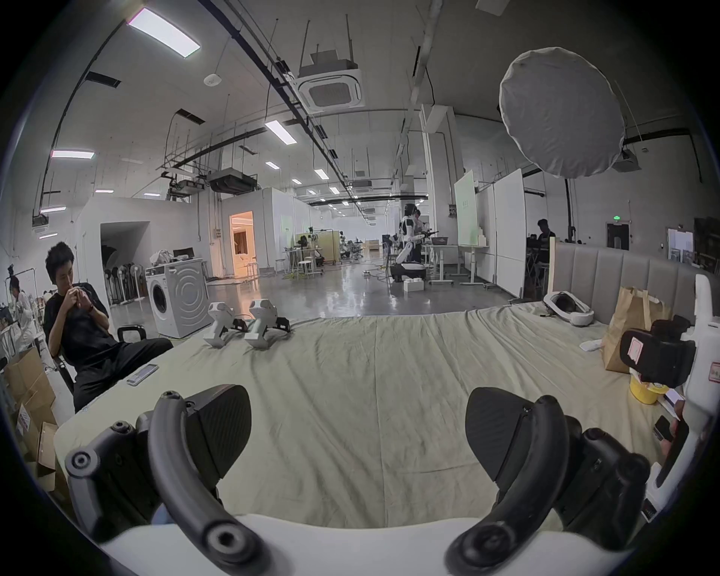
> What's the distance from my viewpoint to the spot at (464, 206)?
[A] 3.84 m [B] 8.00 m [C] 16.68 m [D] 1.84 m
A
> Of the spot at (235, 178) and the spot at (369, 441), which lies nearer to the camera?
[A] the spot at (235, 178) [B] the spot at (369, 441)
B
> How much distance separates the camera from the spot at (282, 137)?
[A] 6.85 m [B] 3.80 m [C] 1.17 m [D] 2.11 m
B
> Tell which is farther away: the spot at (395, 114) or the spot at (227, 239).
[A] the spot at (227, 239) [B] the spot at (395, 114)
A
> Determine whether the spot at (464, 262) is positioned at a distance of less than 2.9 m from the camera.
[A] Yes [B] No
B
> Measure the spot at (282, 137) to the spot at (235, 178), straight line.
[A] 1.40 m [B] 2.66 m
B
